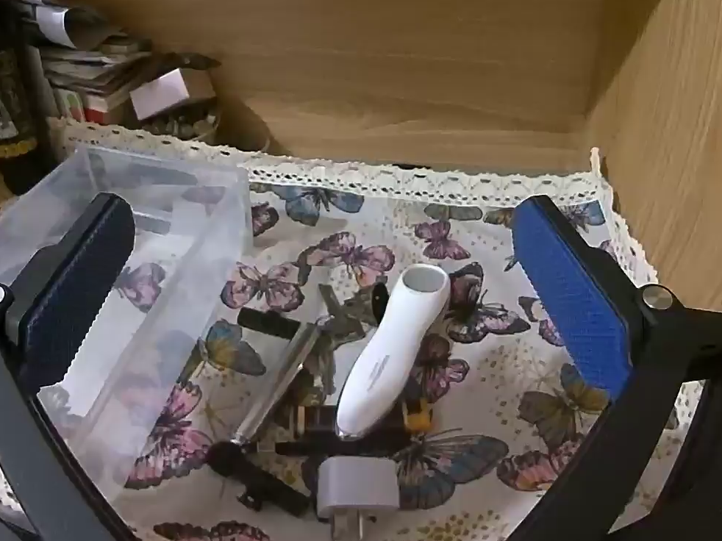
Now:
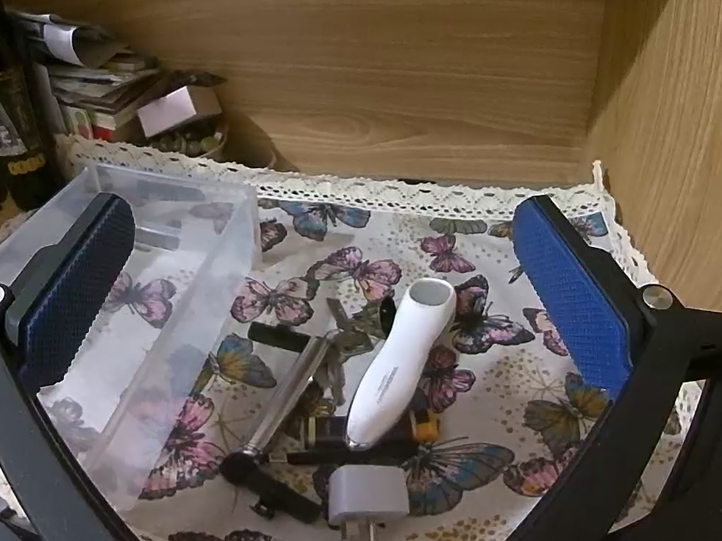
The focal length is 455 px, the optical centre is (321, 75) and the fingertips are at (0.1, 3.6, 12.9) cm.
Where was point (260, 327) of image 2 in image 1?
[250, 313]
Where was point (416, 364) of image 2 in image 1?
[409, 353]
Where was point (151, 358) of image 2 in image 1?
[137, 342]
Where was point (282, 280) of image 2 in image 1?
[274, 265]
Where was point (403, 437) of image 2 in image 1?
[394, 428]
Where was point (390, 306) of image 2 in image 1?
[382, 293]
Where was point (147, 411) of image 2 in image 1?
[135, 397]
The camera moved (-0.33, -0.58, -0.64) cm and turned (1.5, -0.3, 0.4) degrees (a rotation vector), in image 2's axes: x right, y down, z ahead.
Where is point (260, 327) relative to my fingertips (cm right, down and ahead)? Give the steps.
Same point in image 1: (250, 313)
Lens distortion: too large to triangulate
Estimated depth ≈ 29.3 cm
Right of the camera ≈ -4.4 cm
Down from the camera ≈ 18.4 cm
From the fingertips = (right, down, depth) − fingertips = (-4.4, 18.4, 29.3) − (0.1, 3.6, 12.9) = (-4.5, 14.8, 16.4) cm
If I closed now, would that point be between the fingertips? no
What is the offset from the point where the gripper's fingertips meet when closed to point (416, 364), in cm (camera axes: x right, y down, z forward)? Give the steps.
Same point in image 1: (409, 353)
Lens distortion: too large to triangulate
Estimated depth ≈ 23.0 cm
Right of the camera ≈ 5.7 cm
Down from the camera ≈ 17.5 cm
From the fingertips = (right, down, depth) − fingertips = (5.7, 17.5, 23.0) − (0.1, 3.6, 12.9) = (5.6, 13.9, 10.1) cm
If I closed now, would that point be between the fingertips? no
